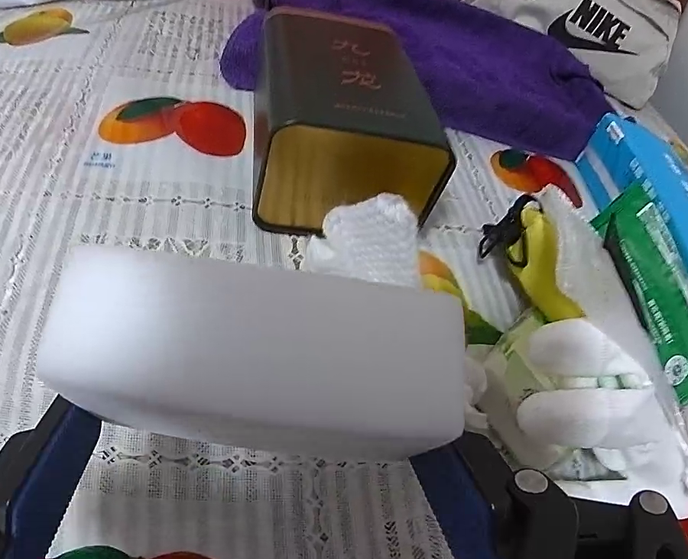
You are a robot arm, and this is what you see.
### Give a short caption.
Gripper with a white block above a cluttered table

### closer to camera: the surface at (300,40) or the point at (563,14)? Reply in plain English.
The surface at (300,40) is the nearer one.

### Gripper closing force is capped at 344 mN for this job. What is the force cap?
The gripper's closing force is capped at 344 mN.

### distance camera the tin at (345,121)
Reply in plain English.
17 cm from the camera.

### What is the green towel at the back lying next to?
The towel is purple; it's by the dark tin.

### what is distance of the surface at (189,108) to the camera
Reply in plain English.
Depth: 25 cm.

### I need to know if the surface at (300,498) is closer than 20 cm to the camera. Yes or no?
yes

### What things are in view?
A white block, a dark tin, a purple cloth, a Nike bag, a white glove, blue and green packages, and a fruit-patterned tablecloth are in view.

